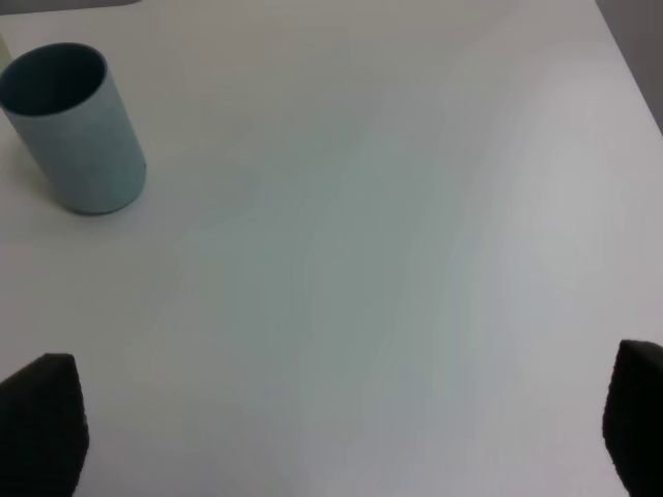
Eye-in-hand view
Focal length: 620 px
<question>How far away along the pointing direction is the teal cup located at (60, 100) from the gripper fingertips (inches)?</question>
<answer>13.2</answer>
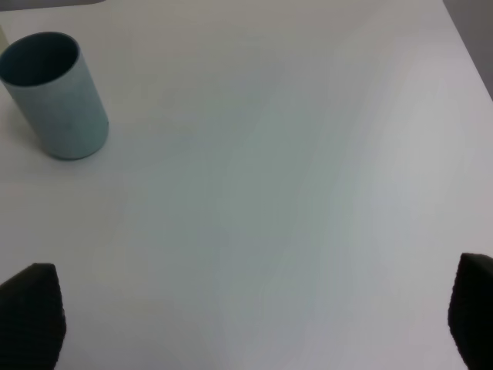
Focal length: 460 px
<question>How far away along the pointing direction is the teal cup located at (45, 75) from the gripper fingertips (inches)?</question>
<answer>13.2</answer>
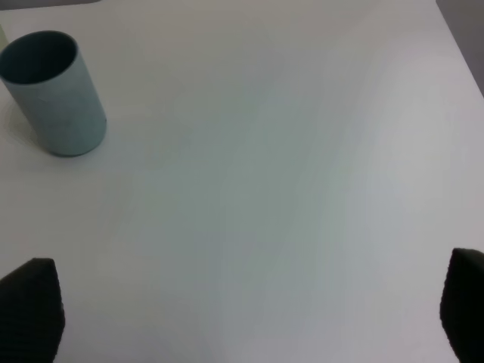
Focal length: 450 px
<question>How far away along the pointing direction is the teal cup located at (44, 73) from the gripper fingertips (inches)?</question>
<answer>13.2</answer>
